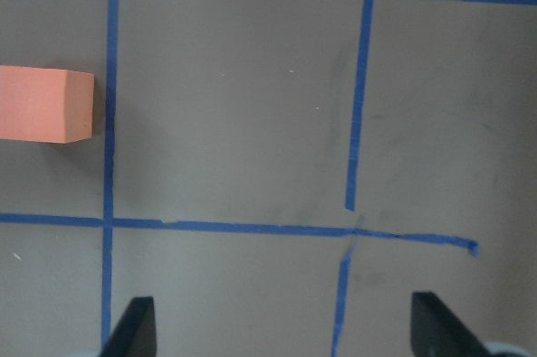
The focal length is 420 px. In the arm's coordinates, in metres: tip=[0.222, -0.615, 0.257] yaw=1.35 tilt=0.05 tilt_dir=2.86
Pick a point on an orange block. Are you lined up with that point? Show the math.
Orange block: pixel (44, 103)
Spot straight below the gripper: (262, 194)
Gap right in the picture: about -0.182 m
Gap up in the picture: about 0.091 m
Picture right, in the arm's axes = (cos(yaw), sin(yaw)) = (cos(1.35), sin(1.35)) = (0.219, 0.976)
Picture up, in the arm's axes = (-sin(yaw), cos(yaw)) = (-0.976, 0.219)
Move = gap right * picture right + gap up * picture up = -0.182 * (0.219, 0.976) + 0.091 * (-0.976, 0.219) = (-0.129, -0.158) m
Target = tip + move = (0.222, -0.615) + (-0.129, -0.158) = (0.093, -0.773) m
Length of the move = sqrt((-0.129)^2 + (-0.158)^2) = 0.204 m
Lined up (within 0.02 m)? 0.204 >= 0.02, so no
